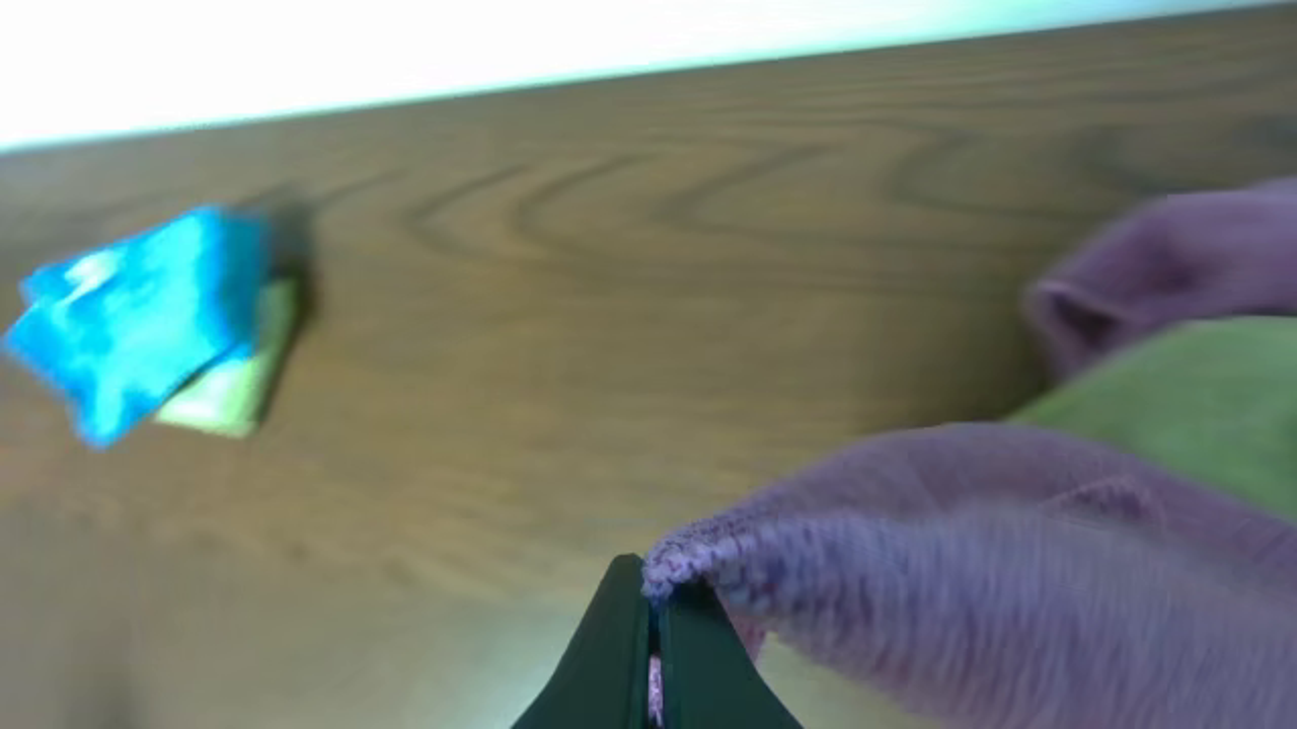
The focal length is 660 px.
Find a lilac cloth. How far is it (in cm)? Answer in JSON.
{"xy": [1196, 260], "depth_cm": 27.3}
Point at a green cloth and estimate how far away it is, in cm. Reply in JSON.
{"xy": [217, 403], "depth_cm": 46.5}
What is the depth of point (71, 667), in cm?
48.2
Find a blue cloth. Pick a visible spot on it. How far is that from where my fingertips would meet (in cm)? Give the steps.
Where the fingertips would meet: pixel (641, 602), depth ≈ 9.5 cm
Blue cloth: pixel (142, 310), depth ≈ 45.3 cm
Forward = object depth − fingertip depth = 45.3 − 9.5 = 35.8 cm
Right of the fingertips ≈ -34.7 cm
Down from the fingertips ≈ -7.0 cm
Total distance = √(forward² + right² + down²) = √(35.8² + (-34.7)² + (-7.0)²) = 50.3 cm
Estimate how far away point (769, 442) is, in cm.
35.6
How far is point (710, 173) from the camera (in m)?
0.41
